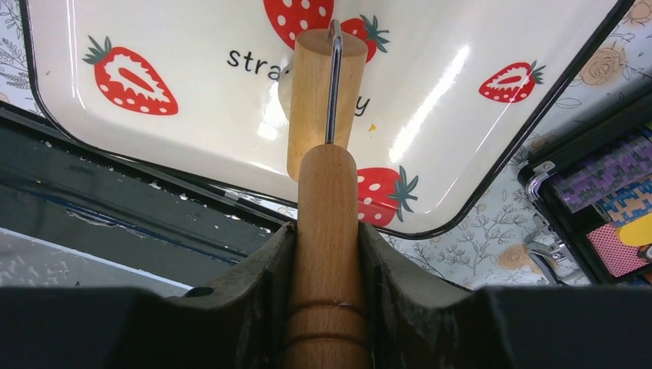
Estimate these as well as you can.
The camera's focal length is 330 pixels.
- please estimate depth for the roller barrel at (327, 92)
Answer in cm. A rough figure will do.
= 18
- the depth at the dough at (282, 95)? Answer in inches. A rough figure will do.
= 10
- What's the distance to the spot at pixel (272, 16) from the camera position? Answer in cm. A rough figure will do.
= 22
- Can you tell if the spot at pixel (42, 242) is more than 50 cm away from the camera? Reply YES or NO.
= NO
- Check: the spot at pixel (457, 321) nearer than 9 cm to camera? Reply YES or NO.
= YES
